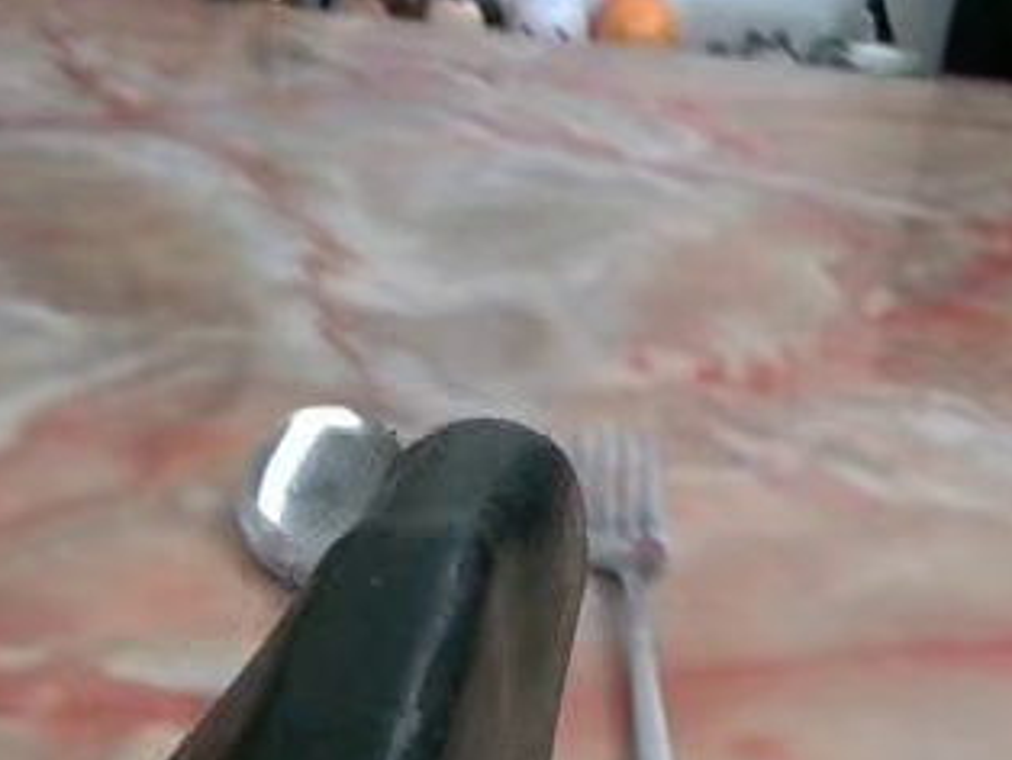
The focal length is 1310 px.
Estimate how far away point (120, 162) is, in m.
0.540
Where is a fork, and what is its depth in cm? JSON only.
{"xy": [617, 462], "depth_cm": 35.7}
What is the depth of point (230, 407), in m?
0.361
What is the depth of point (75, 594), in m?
0.277
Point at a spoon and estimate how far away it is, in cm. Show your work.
Position in the image: (314, 484)
Edge pixels: (252, 549), (366, 422)
Apparent size = √((366 - 252)² + (549 - 422)²) = 171 px
Real size ≈ 4.1 cm
Distance from the camera = focal length · real size / apparent size = 1310 · 4.1 / 171 = 31.4 cm
